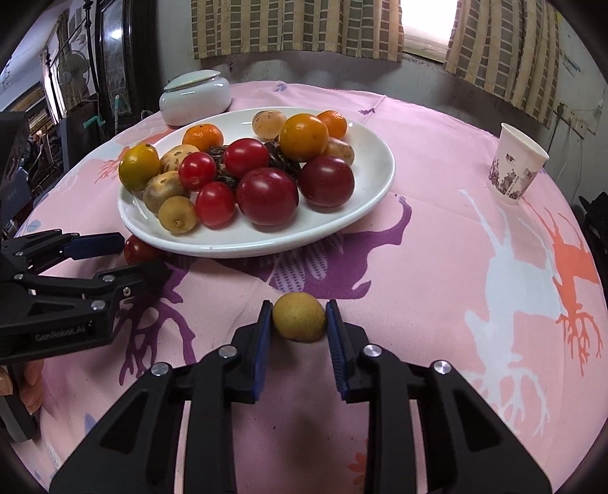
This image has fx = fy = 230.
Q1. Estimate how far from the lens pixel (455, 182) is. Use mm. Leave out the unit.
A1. 212

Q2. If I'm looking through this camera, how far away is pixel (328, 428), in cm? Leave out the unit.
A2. 8.8

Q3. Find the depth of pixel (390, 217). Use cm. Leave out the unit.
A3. 17.8

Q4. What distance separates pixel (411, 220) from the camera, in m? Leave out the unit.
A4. 0.176

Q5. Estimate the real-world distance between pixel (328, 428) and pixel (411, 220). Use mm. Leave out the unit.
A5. 161

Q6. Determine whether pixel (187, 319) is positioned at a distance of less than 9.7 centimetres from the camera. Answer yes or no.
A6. No

